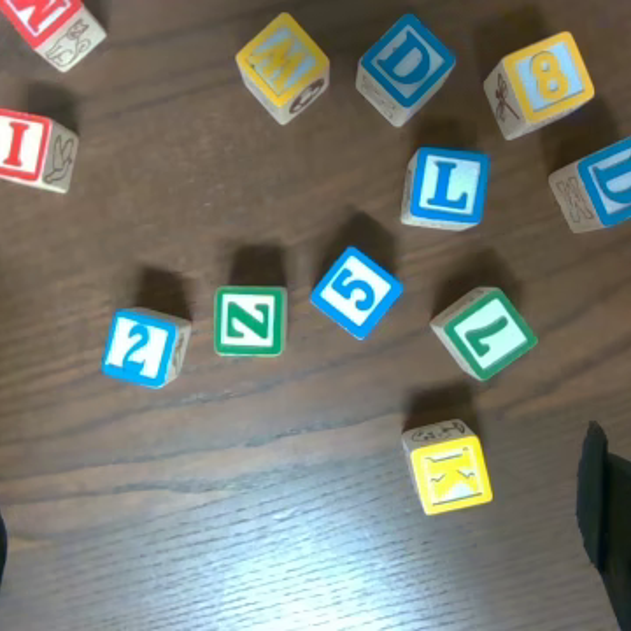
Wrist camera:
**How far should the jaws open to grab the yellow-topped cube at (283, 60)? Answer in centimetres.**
Around 3 centimetres, I'd say.

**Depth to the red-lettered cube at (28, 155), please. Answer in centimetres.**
It's 26 centimetres away.

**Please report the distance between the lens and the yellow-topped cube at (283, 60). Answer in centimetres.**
25 centimetres, roughly.

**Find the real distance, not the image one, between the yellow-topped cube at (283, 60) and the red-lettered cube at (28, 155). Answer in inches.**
5 inches

